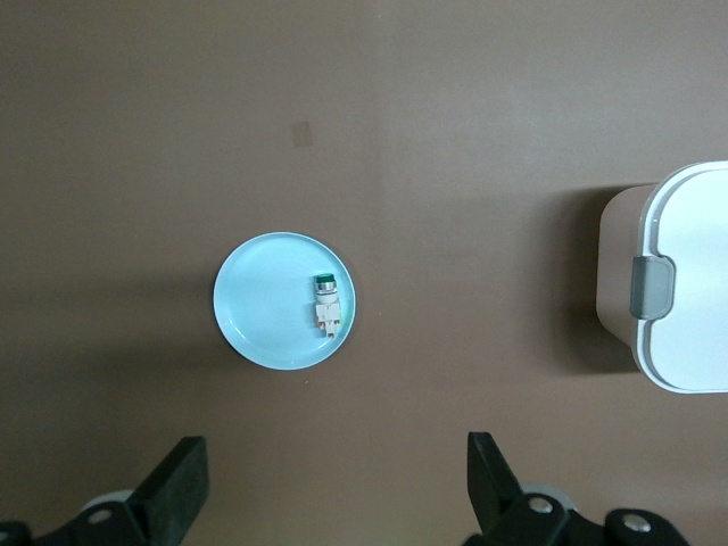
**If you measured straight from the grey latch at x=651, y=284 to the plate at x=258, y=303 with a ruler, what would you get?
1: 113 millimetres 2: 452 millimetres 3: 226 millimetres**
2

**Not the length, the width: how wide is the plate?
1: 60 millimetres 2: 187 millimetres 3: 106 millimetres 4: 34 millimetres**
2

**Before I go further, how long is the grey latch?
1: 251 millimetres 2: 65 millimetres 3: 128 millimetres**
2

